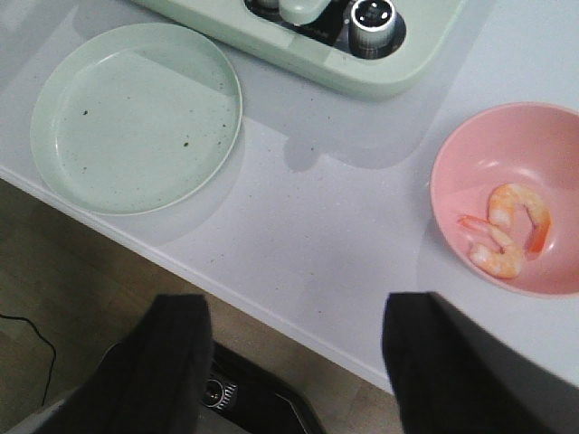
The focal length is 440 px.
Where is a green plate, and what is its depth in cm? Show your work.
Location: (137, 113)
Opposite edges: (32, 118), (240, 118)
Span in pixels = 240 − 32 = 208 px
Physical span ≈ 18.2 cm
Depth = focal length × physical span / span in pixels = 440 × 18.2 / 208 = 38.5 cm
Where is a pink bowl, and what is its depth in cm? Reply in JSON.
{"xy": [519, 142], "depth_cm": 32.9}
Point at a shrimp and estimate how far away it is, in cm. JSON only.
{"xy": [507, 196], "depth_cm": 33.7}
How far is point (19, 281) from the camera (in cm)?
119.8
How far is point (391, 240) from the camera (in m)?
0.349
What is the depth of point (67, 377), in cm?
110.4
